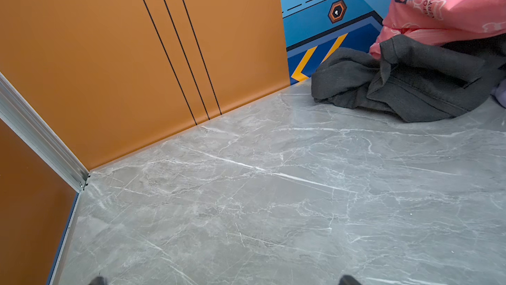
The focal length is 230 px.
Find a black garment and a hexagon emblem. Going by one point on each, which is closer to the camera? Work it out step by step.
Black garment: pixel (426, 83), depth ≈ 36.8 cm
Hexagon emblem: pixel (338, 8), depth ≈ 55.5 cm
Compare the depths: 36.8 < 55.5
Closer: black garment
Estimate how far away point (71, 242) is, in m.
0.445
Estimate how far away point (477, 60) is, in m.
0.323
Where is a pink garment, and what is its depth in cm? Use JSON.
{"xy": [459, 3], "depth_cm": 32.7}
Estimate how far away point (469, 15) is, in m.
0.319
